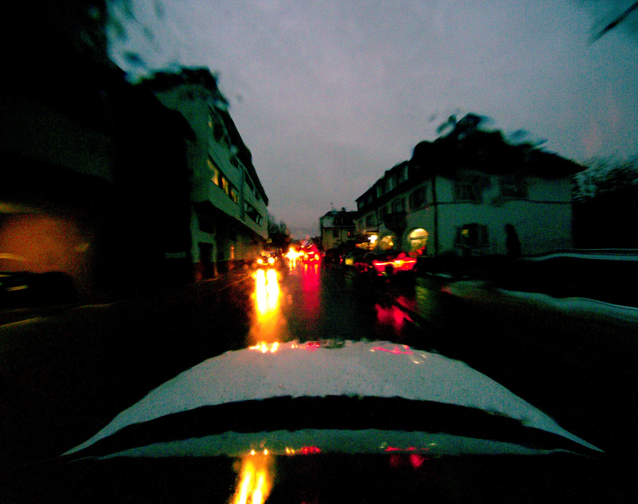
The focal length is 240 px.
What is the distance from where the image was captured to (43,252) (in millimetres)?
8085

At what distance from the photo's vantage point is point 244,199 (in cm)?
2233

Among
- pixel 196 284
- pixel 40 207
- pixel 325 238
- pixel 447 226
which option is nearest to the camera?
pixel 40 207

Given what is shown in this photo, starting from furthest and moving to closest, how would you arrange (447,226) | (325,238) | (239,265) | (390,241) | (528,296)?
(325,238)
(390,241)
(239,265)
(447,226)
(528,296)

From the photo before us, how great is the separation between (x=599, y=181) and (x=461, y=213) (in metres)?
18.8

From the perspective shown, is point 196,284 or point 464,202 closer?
point 196,284

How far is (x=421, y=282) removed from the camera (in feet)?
32.3

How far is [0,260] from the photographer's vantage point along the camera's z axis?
26.9ft

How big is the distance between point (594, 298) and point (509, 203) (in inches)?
820

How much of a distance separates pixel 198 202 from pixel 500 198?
21254 mm

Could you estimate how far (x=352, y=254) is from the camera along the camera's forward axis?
62.9ft

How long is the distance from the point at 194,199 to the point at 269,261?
11922 mm

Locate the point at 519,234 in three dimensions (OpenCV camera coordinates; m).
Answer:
(15.58, -1.29, 18.94)

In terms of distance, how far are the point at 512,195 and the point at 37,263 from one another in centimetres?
3076

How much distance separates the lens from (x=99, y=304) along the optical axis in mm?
7904

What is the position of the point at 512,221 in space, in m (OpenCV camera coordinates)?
(14.80, -2.23, 18.65)

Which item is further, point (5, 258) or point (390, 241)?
point (390, 241)

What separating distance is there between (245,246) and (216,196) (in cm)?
1285

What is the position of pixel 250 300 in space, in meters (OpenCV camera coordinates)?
(-2.34, 1.58, 7.61)

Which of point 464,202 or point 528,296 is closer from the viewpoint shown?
point 528,296

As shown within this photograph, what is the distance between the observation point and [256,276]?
77.6 feet

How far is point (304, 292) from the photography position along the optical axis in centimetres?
863

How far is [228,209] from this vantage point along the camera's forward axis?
16463 millimetres
